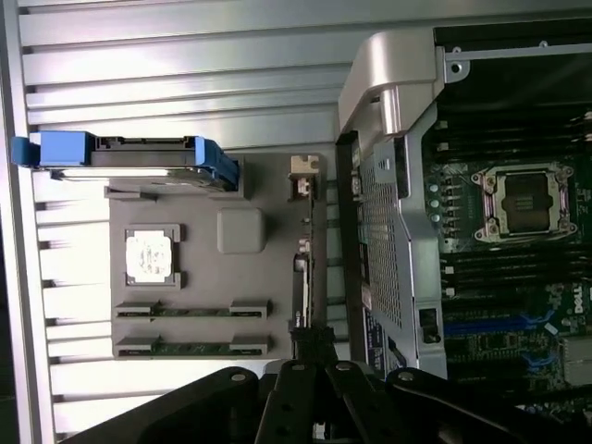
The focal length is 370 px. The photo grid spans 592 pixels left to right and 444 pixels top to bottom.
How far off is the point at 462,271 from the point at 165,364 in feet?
1.028

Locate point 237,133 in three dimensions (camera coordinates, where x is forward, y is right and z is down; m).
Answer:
(0.372, -0.059, -0.095)

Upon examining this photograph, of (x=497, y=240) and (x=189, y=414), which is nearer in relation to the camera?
(x=189, y=414)

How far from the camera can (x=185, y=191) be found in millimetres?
316

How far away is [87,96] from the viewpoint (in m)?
0.370

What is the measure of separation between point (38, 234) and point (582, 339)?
55.6cm

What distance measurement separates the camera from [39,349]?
0.372 metres

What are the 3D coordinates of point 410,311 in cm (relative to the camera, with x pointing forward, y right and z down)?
(21.2, 6.7, 4.9)

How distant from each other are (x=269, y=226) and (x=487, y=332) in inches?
9.47

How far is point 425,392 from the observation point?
3.65 inches

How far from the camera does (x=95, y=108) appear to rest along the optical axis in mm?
370

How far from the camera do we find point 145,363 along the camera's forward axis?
372 millimetres

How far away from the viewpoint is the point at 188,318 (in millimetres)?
362

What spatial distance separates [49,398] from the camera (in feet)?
1.221

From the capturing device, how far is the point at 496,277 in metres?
0.355

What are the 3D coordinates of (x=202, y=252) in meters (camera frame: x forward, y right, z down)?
(0.362, -0.092, 0.026)

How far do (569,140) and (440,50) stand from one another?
0.236 metres

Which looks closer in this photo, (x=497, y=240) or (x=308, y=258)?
(x=308, y=258)

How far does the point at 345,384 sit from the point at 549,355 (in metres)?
0.362

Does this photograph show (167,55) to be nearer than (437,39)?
No

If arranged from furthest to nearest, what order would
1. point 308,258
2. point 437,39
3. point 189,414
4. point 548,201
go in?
point 548,201, point 308,258, point 437,39, point 189,414

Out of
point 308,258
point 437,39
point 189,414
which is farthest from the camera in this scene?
point 308,258

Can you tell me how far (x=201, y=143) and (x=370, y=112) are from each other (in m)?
0.165
